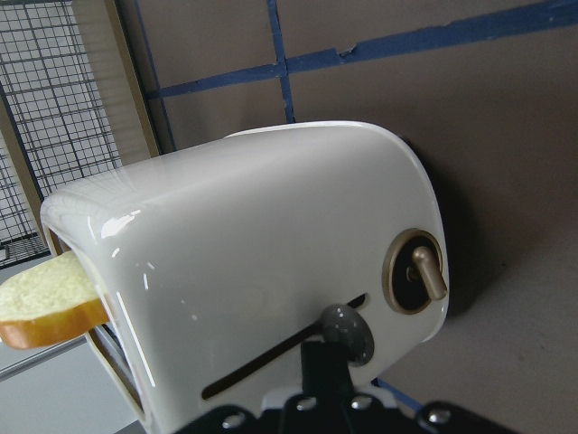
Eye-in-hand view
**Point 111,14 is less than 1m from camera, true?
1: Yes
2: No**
1

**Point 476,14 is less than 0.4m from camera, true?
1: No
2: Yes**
2

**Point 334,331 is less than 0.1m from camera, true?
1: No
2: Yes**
1

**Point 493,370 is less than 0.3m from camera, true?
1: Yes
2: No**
1

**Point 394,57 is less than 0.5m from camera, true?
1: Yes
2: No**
1

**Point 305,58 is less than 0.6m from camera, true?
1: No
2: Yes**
2

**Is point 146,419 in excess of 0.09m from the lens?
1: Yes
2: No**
1

